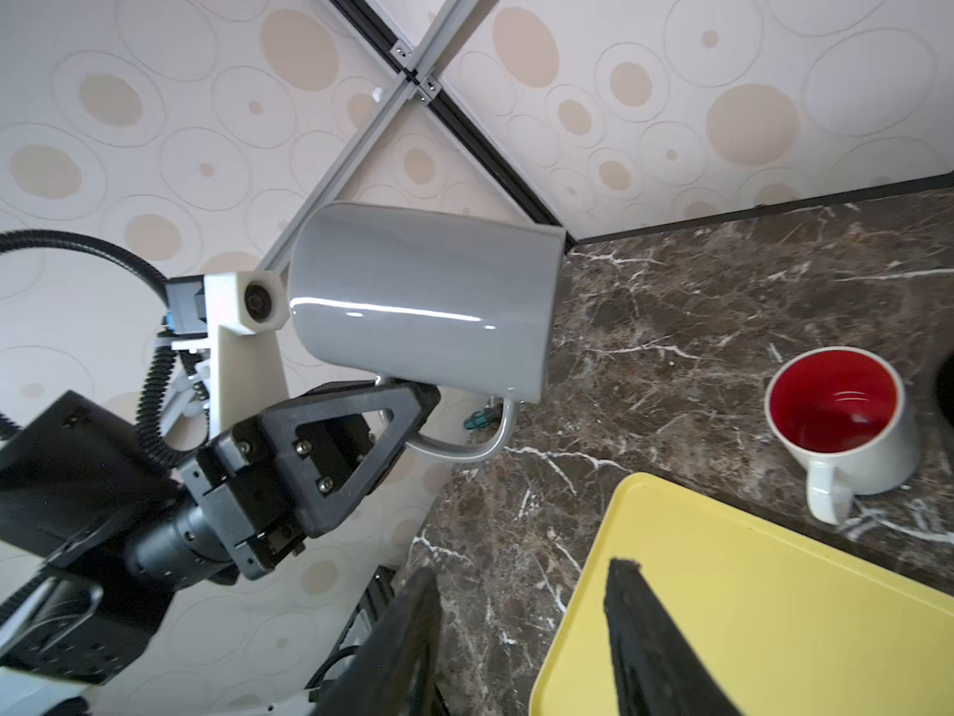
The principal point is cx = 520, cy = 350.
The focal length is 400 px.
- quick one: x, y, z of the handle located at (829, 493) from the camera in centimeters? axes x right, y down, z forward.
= (21.5, 9.2, 28.1)
